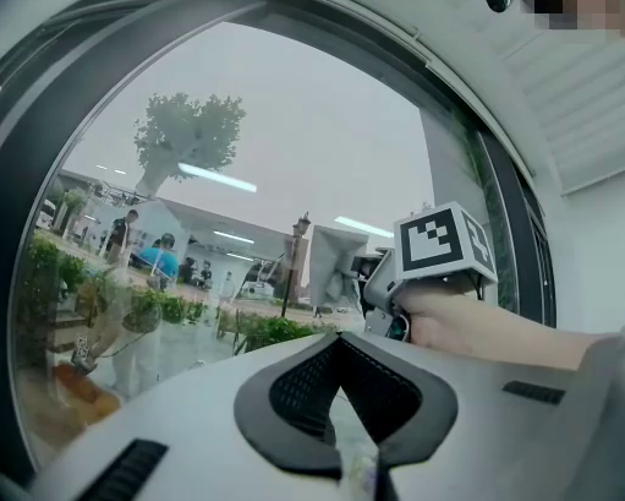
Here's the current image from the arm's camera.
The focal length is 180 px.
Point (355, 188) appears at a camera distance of 0.71 metres.
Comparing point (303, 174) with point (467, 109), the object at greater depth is point (467, 109).
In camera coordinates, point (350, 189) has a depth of 0.70 metres.
